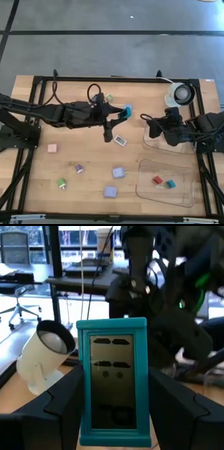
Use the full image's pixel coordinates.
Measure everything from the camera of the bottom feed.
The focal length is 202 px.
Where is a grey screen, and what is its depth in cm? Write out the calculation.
Position in the image: (113, 375)
Edge pixels: (112, 336), (113, 428)
Apparent size = sqrt((113 - 112)^2 + (428 - 336)^2) = 92 px
Actual size ≈ 4.6 cm
Distance = focal length * actual size / apparent size = 202 * 4.6 / 92 = 10.1 cm
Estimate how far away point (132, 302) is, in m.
0.262
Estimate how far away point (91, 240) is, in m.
2.935
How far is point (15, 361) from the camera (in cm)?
64.3
